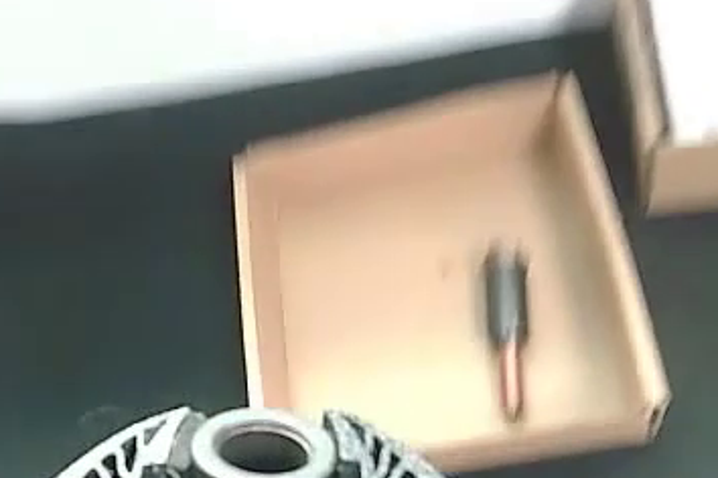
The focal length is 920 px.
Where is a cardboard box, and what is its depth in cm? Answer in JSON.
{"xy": [368, 219], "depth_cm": 43.6}
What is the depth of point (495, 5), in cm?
45.7
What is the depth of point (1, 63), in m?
0.513
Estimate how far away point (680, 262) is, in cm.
38.7
